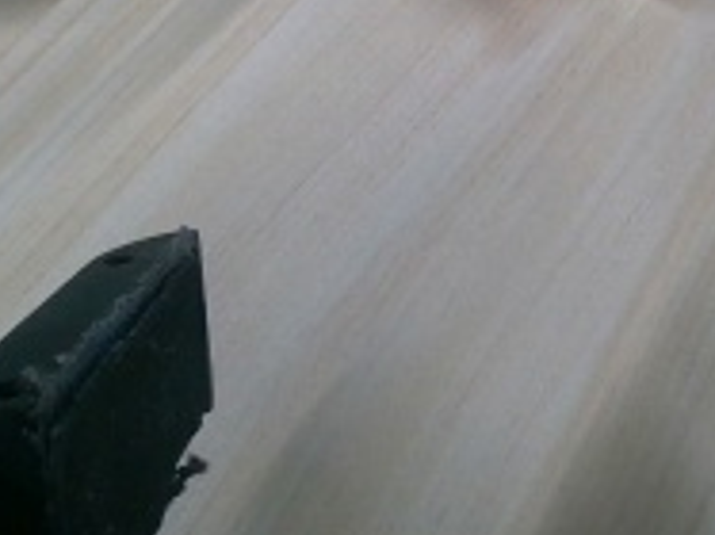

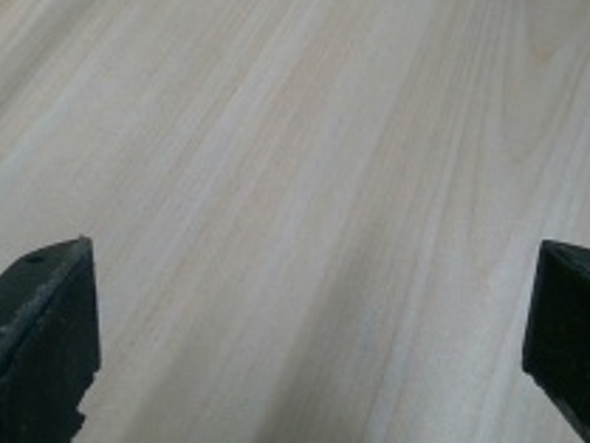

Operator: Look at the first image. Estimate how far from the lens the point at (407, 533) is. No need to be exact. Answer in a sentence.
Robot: The point at (407, 533) sits 0.12 m from the camera.
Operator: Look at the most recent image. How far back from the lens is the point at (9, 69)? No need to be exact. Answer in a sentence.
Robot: Seen from the camera, the point at (9, 69) lies at a depth of 0.16 m.
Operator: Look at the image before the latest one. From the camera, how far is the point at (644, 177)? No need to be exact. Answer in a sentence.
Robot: The point at (644, 177) sits 0.14 m from the camera.
